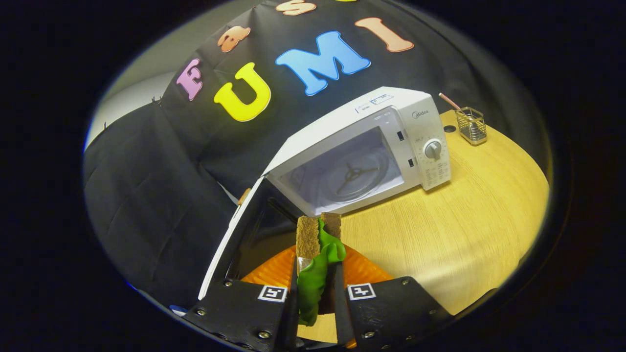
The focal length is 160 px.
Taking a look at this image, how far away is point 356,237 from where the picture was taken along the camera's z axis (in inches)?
14.03

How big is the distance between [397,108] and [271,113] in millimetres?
634

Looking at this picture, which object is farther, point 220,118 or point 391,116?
point 220,118

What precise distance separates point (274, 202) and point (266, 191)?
1.25 inches

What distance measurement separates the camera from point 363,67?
48.4cm

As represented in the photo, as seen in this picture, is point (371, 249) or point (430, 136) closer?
point (430, 136)

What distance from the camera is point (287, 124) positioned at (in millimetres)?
713

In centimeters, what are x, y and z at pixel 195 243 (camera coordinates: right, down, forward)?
(-67.6, 39.0, 63.7)

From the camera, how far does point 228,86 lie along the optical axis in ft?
1.952

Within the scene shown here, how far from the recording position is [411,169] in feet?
1.017

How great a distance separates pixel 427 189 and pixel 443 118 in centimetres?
46.6

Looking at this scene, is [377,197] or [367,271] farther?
[377,197]

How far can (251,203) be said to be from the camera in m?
0.266

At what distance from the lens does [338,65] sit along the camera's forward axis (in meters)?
0.496

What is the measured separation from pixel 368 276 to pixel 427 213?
0.295m

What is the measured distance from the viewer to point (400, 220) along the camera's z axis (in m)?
0.320

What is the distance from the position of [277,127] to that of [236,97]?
0.306 metres

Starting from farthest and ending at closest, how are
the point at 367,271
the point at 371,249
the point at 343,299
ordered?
the point at 371,249 → the point at 367,271 → the point at 343,299

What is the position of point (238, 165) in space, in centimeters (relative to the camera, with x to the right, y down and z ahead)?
(-47.2, -11.3, 87.6)

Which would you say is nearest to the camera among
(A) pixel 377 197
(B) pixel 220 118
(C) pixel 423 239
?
(C) pixel 423 239

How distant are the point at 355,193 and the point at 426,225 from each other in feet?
0.679

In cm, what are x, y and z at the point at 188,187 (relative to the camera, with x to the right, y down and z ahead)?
(-77.8, 3.9, 73.9)

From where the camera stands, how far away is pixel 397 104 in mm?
218
